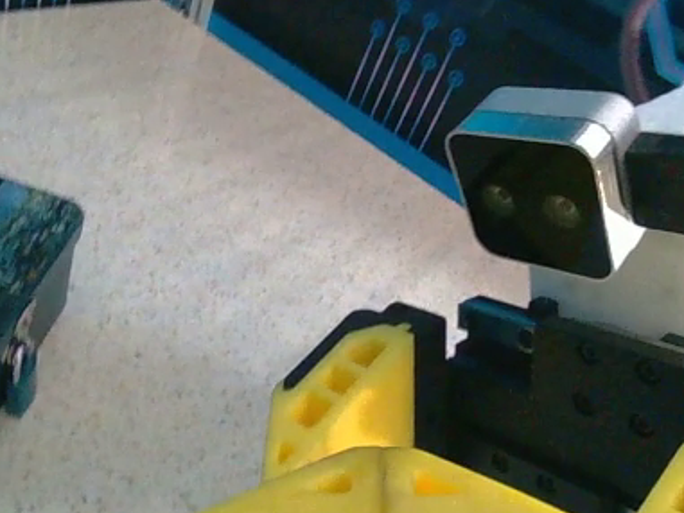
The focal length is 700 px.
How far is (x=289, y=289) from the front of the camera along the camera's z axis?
0.537 metres

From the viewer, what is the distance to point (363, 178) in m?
0.698

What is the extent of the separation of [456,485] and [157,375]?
0.381 m

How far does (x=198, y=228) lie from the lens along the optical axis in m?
0.554

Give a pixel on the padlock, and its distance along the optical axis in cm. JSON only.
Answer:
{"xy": [18, 361], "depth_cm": 36.5}

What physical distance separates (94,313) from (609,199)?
1.236 ft

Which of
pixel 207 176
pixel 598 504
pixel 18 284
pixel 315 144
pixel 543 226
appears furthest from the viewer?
pixel 315 144

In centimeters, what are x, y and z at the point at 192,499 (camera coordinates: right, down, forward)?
(-8.0, 13.1, 38.3)

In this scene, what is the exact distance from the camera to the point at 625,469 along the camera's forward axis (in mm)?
183

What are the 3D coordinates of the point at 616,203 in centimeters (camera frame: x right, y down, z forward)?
(6.2, -1.2, 15.4)

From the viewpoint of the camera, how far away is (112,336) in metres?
0.447

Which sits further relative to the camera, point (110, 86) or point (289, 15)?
point (289, 15)

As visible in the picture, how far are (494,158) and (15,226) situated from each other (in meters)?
0.307

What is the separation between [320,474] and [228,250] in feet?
1.555

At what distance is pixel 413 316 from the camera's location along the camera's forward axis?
0.206 m

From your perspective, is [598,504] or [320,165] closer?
[598,504]

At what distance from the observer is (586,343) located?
0.588 ft

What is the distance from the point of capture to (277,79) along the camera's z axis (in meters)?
0.800
